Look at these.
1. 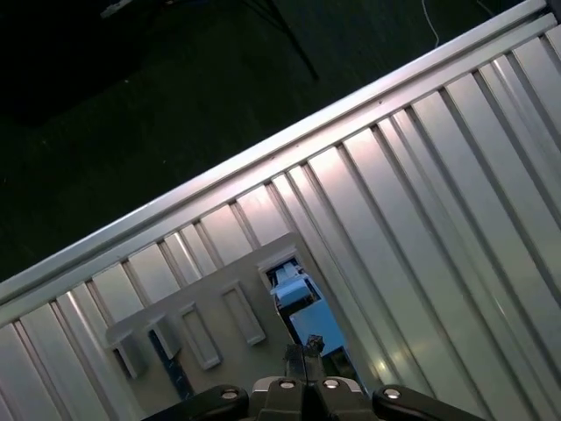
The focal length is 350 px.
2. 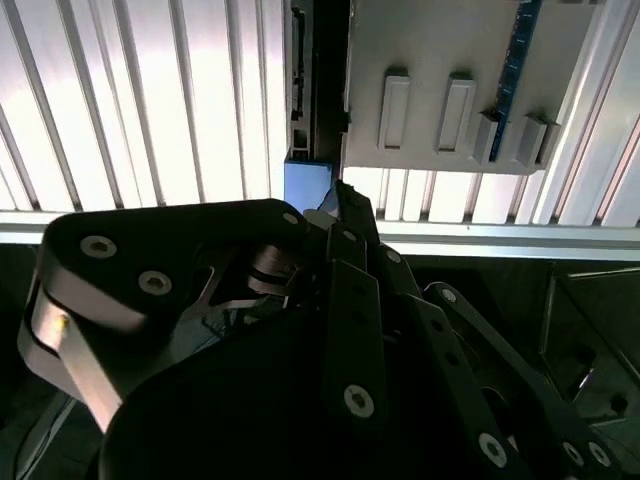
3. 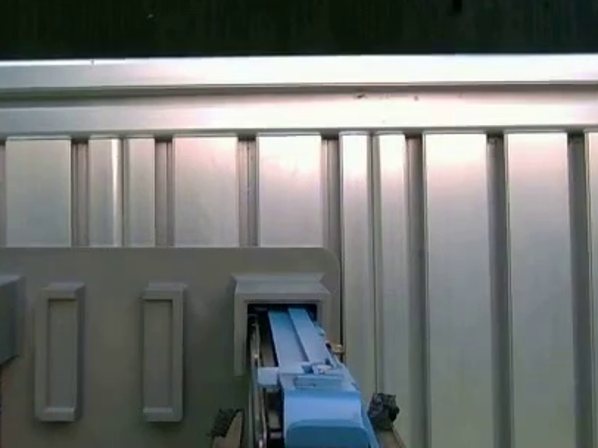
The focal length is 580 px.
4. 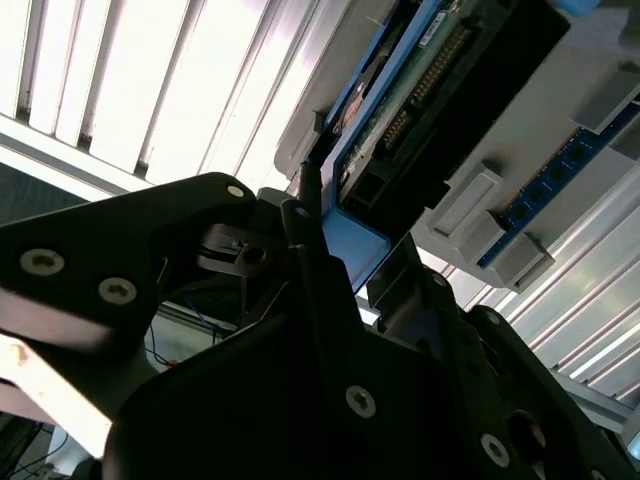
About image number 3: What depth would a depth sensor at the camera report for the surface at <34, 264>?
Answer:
0.260 m
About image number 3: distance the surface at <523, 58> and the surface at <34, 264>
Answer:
0.250 m
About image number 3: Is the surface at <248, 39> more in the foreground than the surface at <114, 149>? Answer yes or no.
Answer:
no
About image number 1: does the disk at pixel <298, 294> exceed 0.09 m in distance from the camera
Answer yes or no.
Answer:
yes
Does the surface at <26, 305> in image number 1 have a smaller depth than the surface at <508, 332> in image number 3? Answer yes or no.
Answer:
no
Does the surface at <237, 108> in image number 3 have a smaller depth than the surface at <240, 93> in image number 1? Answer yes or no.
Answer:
yes
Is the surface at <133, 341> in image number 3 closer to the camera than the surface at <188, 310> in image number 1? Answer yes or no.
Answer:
yes
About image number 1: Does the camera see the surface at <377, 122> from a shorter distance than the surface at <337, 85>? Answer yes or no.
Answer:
yes
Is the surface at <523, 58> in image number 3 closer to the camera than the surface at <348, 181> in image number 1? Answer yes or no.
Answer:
yes
